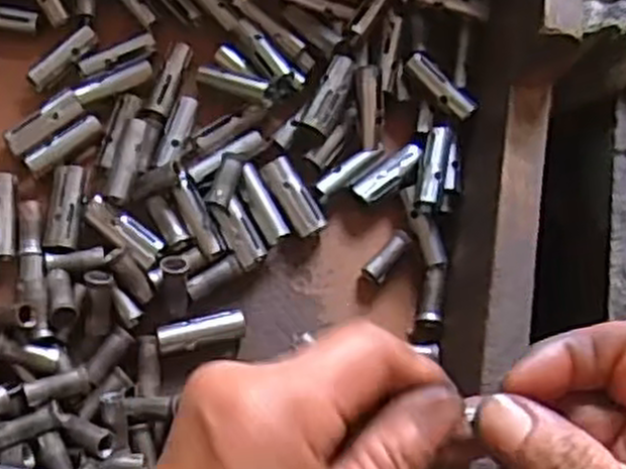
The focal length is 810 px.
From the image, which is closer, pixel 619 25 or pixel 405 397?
pixel 405 397

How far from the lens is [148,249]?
1.100ft

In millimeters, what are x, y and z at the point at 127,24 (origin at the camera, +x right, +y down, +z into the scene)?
(-88, -100, 375)

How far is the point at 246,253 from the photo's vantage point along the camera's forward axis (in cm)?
34.4

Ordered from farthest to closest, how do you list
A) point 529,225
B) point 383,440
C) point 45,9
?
point 45,9, point 529,225, point 383,440

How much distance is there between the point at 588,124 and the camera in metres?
0.391

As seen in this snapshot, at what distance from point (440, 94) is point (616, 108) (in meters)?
0.077

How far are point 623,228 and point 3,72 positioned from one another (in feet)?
0.924

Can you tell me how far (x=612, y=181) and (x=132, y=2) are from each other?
0.228 m

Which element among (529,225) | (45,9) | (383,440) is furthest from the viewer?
(45,9)

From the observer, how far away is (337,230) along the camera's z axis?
14.35 inches

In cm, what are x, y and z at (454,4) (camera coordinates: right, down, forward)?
(6.5, -10.6, 38.0)

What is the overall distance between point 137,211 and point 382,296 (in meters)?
0.113

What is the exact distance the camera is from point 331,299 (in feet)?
1.167

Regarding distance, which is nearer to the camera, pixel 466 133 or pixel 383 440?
pixel 383 440

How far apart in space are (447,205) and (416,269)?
0.032 meters

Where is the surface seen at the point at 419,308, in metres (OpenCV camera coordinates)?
(0.046, 0.032, 0.359)

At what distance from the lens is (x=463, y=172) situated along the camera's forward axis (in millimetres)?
369

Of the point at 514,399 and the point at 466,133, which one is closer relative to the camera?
the point at 514,399

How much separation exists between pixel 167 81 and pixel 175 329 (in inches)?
4.44

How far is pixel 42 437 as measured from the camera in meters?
0.299

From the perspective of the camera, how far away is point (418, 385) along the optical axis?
238 mm

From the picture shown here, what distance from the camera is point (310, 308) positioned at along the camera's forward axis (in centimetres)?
35.4
